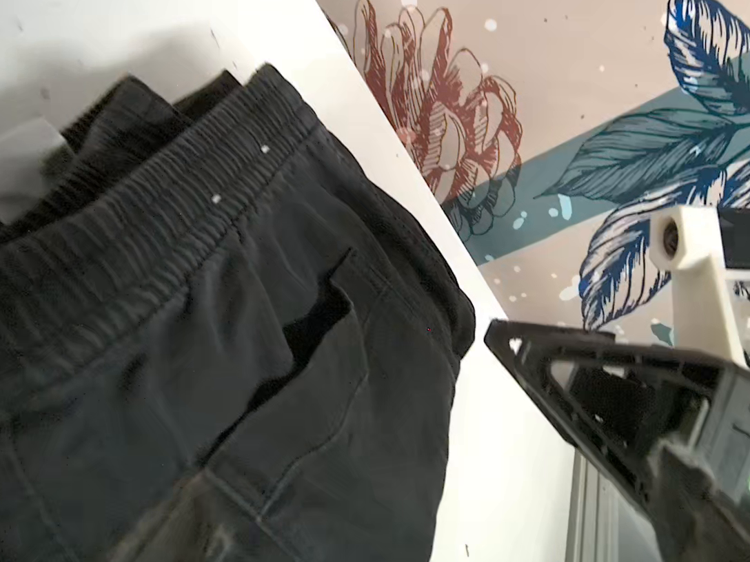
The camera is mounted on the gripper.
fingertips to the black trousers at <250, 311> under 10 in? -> yes
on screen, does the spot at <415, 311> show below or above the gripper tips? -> above
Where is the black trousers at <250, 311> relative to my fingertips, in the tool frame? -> left by 3.3 in; down by 1.6 in; forward by 4.3 in
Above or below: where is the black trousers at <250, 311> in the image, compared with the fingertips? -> above
